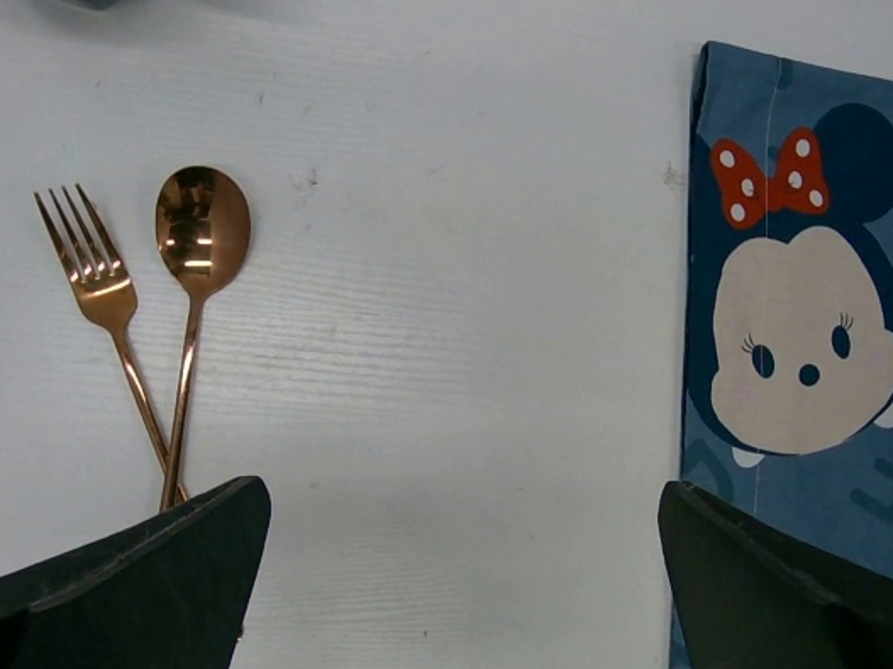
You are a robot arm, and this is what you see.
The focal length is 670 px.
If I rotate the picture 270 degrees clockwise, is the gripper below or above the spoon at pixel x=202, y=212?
above
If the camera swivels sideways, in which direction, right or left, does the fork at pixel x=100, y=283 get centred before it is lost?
left
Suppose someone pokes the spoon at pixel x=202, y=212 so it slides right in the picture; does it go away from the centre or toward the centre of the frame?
toward the centre
